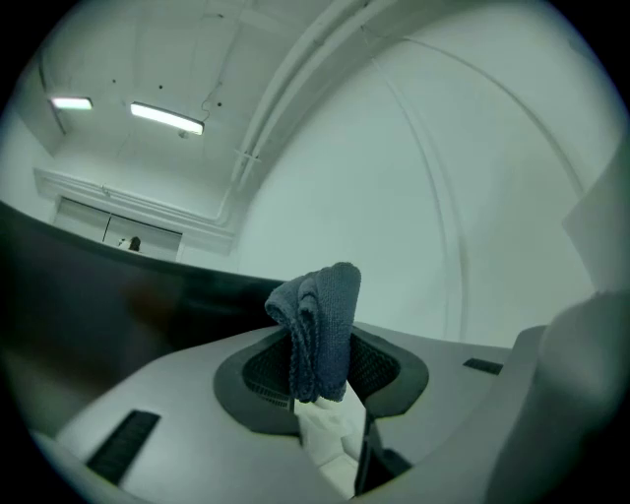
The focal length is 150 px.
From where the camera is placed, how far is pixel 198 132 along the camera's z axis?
1.273 m

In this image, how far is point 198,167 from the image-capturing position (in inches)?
88.22

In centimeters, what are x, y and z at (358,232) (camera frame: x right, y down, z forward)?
(13.6, -5.9, 46.3)

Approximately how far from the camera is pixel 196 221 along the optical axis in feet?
7.277

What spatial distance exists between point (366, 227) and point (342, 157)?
441 mm

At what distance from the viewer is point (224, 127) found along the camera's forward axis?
5.564ft

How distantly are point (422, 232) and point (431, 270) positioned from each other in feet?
0.292

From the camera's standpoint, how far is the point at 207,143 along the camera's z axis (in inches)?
73.45

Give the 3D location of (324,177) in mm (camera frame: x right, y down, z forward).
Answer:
(43, -394, 746)

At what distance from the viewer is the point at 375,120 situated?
499mm

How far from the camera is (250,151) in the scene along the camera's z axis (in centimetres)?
177.7

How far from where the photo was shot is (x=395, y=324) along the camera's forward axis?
0.974ft

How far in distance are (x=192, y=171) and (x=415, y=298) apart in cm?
361.8

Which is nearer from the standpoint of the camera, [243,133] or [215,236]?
[243,133]

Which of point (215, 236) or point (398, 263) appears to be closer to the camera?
point (398, 263)

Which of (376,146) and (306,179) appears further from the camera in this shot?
(306,179)

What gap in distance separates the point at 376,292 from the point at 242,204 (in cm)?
312.7

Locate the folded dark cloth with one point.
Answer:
[317,330]
